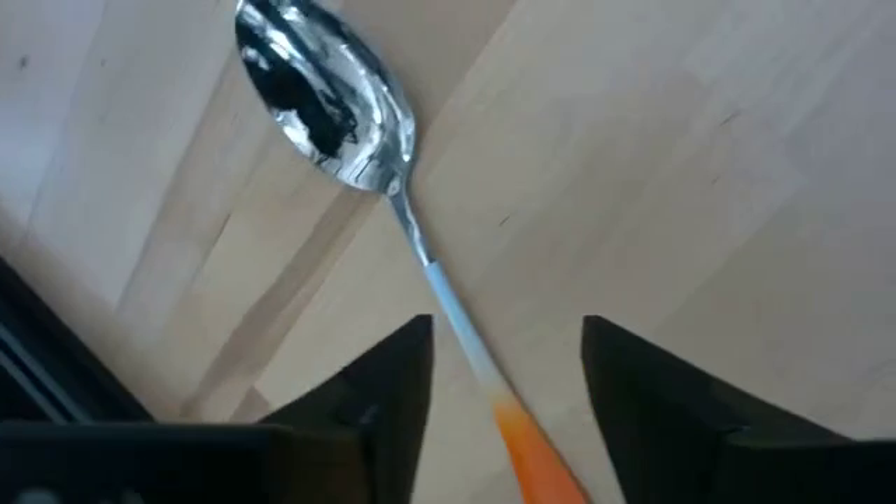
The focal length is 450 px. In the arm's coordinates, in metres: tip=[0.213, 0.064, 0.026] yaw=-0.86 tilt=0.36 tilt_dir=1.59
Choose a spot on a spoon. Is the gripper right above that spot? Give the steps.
Spoon: pixel (318, 44)
Spot straight below the gripper: (520, 295)
Error right in the picture ≈ -0.064 m
Error up in the picture ≈ 0.082 m
Picture right, in the arm's axes = (cos(yaw), sin(yaw)) = (cos(-0.86), sin(-0.86)) = (0.652, -0.758)
Picture up, in the arm's axes = (-sin(yaw), cos(yaw)) = (0.758, 0.652)
Move = error right × picture right + error up × picture up = -0.064 × (0.652, -0.758) + 0.082 × (0.758, 0.652) = (0.020, 0.102) m
Goal = tip + move = (0.213, 0.064) + (0.020, 0.102) = (0.233, 0.166) m
Distance to move = √(0.020² + 0.102²) = 0.104 m
Lined up (within 0.02 m)? 0.104 ≥ 0.02, so no
